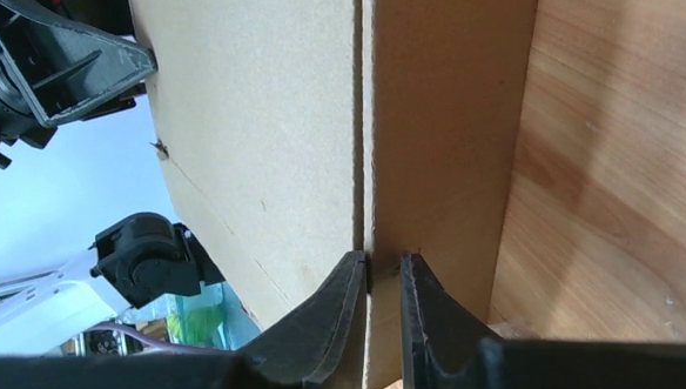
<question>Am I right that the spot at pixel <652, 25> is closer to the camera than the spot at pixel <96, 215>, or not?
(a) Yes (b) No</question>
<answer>a</answer>
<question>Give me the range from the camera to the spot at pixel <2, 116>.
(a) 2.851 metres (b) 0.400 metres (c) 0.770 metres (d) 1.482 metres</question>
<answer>b</answer>
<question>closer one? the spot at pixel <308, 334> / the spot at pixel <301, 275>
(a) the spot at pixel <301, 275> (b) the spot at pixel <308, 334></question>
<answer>b</answer>
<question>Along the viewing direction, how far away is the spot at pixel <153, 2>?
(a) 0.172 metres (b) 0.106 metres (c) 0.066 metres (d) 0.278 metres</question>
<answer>d</answer>
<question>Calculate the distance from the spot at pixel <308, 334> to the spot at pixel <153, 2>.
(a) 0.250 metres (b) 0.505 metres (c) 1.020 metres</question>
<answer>a</answer>
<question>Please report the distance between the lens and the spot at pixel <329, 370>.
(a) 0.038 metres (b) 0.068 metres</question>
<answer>b</answer>
